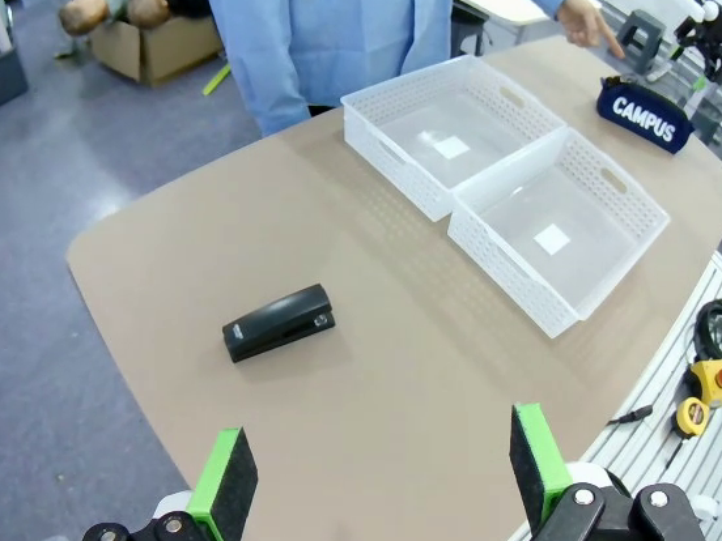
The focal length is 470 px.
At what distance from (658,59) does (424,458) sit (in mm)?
3916

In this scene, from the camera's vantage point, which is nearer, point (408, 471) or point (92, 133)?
point (408, 471)

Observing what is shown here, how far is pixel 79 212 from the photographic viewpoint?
1687mm

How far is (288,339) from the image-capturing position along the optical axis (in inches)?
19.60

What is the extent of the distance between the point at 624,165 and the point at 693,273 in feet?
0.79

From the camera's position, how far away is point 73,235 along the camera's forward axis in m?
1.62

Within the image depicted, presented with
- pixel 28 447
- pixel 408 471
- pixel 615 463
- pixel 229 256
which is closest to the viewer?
pixel 408 471

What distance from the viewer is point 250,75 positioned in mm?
685

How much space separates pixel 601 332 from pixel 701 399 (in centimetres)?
31.6

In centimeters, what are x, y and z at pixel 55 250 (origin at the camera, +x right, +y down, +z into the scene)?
(-117.9, -9.2, 157.5)

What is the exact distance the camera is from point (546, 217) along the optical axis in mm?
660

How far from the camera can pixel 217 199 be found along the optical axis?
0.60 metres

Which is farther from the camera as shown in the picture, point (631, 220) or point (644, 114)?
point (644, 114)

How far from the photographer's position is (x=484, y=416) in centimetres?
48.6

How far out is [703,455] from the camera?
24.27 inches

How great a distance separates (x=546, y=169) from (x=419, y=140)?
20.9 centimetres

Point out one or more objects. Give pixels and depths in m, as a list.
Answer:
- smaller basket [442,137]: 0.723 m
- larger basket [561,229]: 0.652 m
- pouch [645,115]: 0.812 m
- stapler [279,323]: 0.472 m

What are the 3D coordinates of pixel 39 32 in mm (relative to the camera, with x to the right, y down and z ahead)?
(-2252, -1738, 2517)
